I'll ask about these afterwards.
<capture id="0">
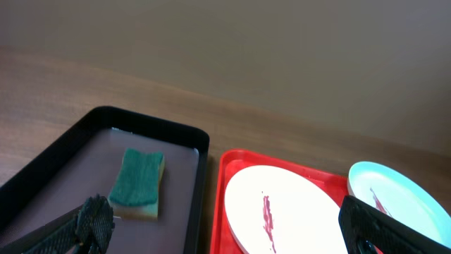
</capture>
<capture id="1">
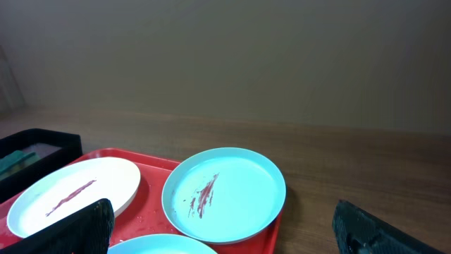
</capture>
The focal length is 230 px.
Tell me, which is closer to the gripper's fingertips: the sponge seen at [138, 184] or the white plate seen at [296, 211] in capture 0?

the sponge

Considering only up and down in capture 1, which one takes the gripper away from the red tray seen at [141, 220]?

up

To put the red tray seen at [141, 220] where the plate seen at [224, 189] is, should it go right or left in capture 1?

right

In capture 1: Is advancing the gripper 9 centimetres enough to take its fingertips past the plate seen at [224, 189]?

nope

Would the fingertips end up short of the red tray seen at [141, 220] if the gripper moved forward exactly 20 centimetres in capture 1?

nope

